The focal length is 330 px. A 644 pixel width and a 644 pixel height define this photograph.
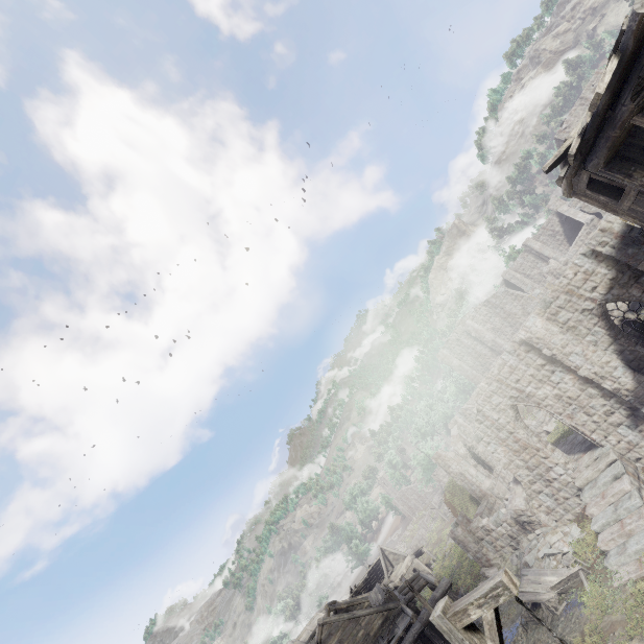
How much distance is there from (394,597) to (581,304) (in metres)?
22.4

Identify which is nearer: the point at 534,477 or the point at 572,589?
the point at 572,589

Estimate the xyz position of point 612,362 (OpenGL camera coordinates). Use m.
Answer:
(12.89, -1.80, -14.58)

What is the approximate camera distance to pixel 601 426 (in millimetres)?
15657

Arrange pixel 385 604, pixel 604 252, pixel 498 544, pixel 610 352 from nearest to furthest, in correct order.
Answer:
pixel 604 252 < pixel 610 352 < pixel 498 544 < pixel 385 604

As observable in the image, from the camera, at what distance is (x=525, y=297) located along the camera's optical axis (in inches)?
1338

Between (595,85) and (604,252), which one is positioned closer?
(604,252)

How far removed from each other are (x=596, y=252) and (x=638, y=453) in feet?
30.8

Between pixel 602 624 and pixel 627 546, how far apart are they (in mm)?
2944

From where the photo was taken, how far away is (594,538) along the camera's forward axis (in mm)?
14935

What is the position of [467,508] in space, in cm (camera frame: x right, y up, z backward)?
(1374, -1755, -3113)

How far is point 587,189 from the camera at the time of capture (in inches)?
416

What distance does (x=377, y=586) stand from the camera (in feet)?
94.5

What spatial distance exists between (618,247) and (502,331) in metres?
24.1

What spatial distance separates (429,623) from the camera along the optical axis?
69.2 feet

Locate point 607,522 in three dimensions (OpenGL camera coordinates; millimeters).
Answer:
(12038, -8403, -13810)

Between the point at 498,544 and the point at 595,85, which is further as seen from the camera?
the point at 595,85

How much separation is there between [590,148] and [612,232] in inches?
250

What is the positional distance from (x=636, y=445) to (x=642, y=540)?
176 inches

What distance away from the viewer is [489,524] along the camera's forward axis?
67.6ft

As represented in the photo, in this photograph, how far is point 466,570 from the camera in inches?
1004

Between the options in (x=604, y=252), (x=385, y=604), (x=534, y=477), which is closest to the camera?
(x=604, y=252)

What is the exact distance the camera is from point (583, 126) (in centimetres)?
761
